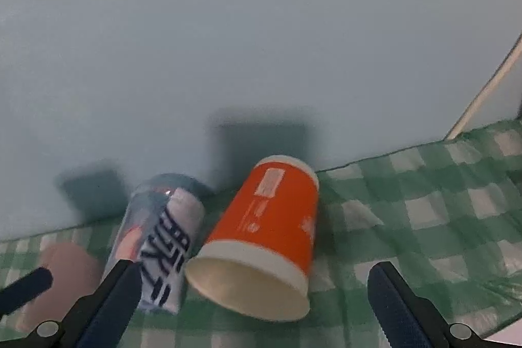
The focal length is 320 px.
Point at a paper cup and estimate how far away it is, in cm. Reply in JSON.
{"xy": [251, 266], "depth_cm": 17.2}
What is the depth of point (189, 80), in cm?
22.7
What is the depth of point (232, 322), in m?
0.23
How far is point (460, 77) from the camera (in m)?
0.22
